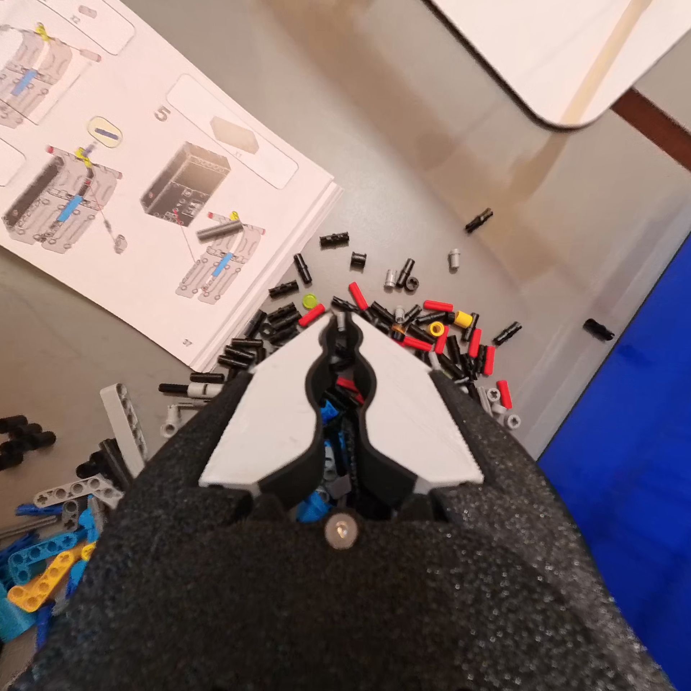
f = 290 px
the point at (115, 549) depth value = 5.3 cm
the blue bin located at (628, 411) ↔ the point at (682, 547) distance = 6.2 cm
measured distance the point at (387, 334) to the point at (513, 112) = 15.2 cm
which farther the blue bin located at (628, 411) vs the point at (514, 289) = the point at (514, 289)
